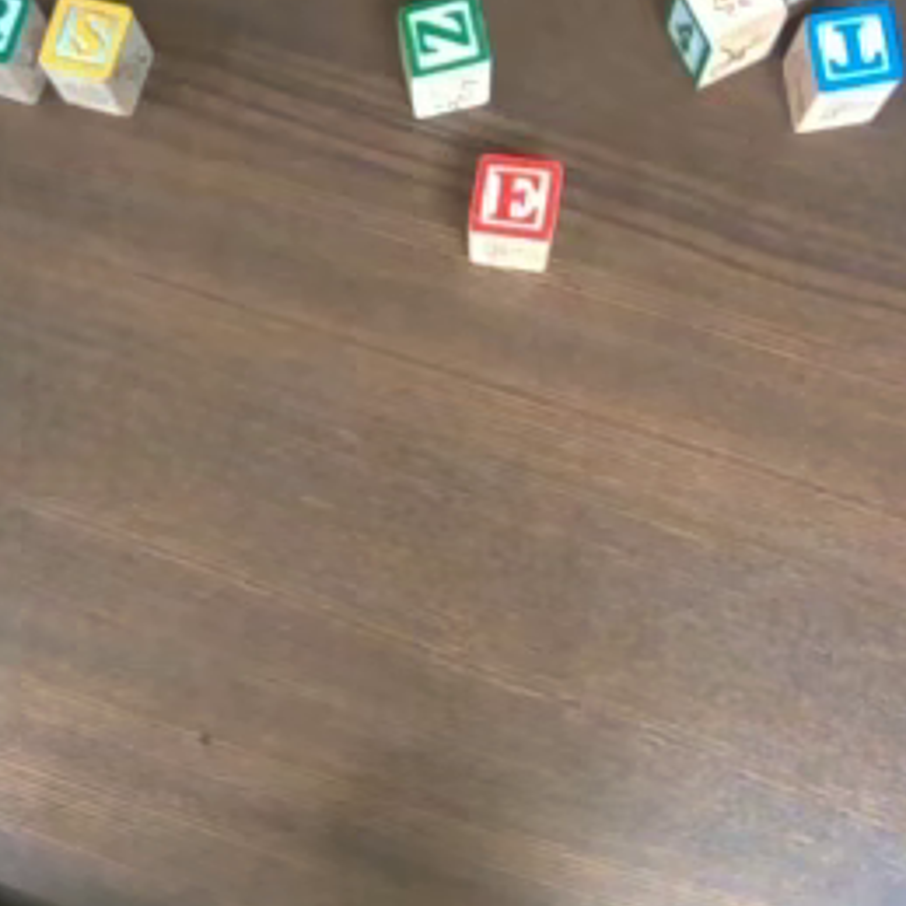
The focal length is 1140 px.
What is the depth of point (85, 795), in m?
0.436
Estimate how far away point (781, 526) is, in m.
0.420
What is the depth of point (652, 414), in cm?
42.9
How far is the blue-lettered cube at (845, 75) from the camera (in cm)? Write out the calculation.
True size ≈ 3.9 cm
Edges: (835, 12), (853, 122)
Size in pixels = √((853 − 835)² + (122 − 12)²) = 111 px
Distance from the camera = focal length × true size / size in pixels = 1140 × 3.9 / 111 = 40.1 cm
